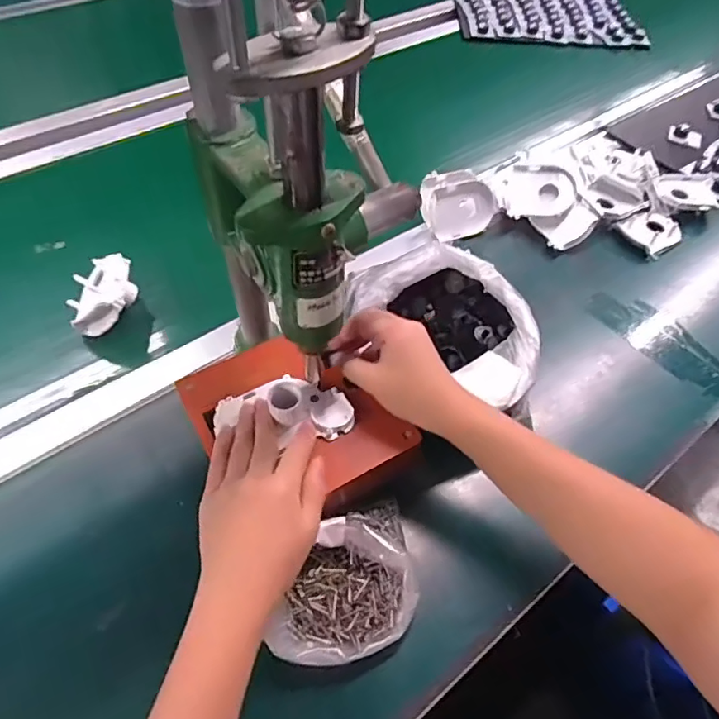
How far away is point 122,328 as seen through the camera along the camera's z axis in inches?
22.58

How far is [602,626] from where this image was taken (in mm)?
499

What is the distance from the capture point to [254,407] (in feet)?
1.38

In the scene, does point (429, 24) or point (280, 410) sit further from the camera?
point (429, 24)

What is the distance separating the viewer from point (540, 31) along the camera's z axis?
3.230 ft

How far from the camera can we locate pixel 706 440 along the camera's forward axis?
0.67m

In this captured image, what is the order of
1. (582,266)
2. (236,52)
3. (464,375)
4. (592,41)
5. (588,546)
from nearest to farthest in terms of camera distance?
(236,52) < (588,546) < (464,375) < (582,266) < (592,41)

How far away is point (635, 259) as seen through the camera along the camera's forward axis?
0.65 meters

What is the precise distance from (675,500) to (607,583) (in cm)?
38.8

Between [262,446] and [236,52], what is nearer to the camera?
[236,52]

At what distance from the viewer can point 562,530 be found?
0.38m

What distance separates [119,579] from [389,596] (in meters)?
0.21

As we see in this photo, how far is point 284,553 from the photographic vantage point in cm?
34.4

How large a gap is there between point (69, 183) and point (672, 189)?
0.78 m

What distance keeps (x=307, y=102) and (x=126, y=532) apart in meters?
0.37

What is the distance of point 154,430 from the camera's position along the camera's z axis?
1.548 feet

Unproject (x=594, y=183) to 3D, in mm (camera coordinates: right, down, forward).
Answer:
(309, -231, 698)

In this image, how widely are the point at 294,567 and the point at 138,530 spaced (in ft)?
0.56

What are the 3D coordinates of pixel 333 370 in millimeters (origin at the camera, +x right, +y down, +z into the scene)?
(-21, 9, 433)

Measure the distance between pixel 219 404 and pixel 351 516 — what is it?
0.14 metres

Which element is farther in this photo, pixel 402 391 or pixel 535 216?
pixel 535 216

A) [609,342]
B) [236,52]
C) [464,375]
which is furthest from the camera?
[609,342]

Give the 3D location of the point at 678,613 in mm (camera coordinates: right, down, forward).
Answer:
(200, 160, 334)
